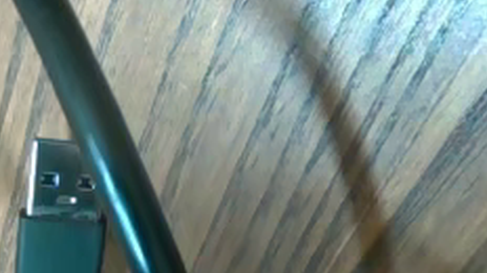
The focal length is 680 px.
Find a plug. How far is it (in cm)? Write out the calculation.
Pixel: (61, 221)
Edges: (16, 247), (102, 254)
Size in the image = √((102 - 16)² + (254 - 247)²) = 86 px
Real size ≈ 1.5 cm
Depth = focal length × real size / size in the image = 680 × 1.5 / 86 = 11.9 cm
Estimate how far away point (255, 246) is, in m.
0.111
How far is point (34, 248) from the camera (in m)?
0.117
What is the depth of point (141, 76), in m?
0.111
